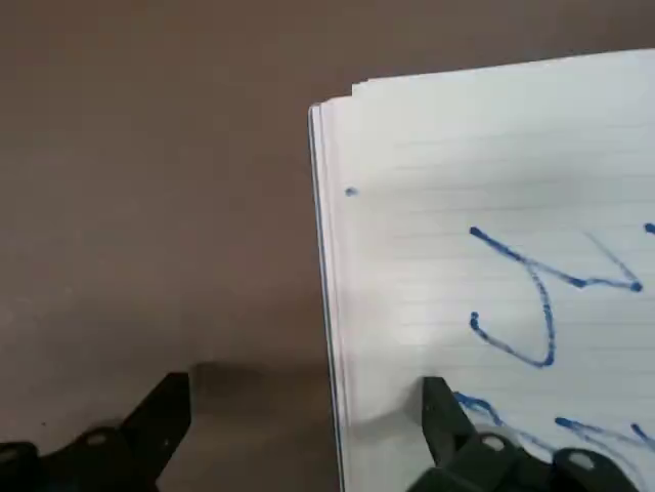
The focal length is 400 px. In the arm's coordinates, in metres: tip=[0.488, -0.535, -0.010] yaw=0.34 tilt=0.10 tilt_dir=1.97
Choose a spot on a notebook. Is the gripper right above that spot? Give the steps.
Notebook: pixel (485, 195)
Going straight down, the gripper lands at: (308, 380)
Gap right in the picture ~ 0.062 m
Gap up in the picture ~ 0.070 m
Picture right, in the arm's axes = (cos(yaw), sin(yaw)) = (cos(0.34), sin(0.34)) = (0.943, 0.333)
Picture up, in the arm's axes = (-sin(yaw), cos(yaw)) = (-0.333, 0.943)
Move = gap right * picture right + gap up * picture up = 0.062 * (0.943, 0.333) + 0.070 * (-0.333, 0.943) = (0.035, 0.087) m
Target = tip + move = (0.488, -0.535) + (0.035, 0.087) = (0.523, -0.448) m
Length of the move = sqrt(0.035**2 + 0.087**2) = 0.094 m
Lined up (within 0.02 m)? 0.094 >= 0.02, so no
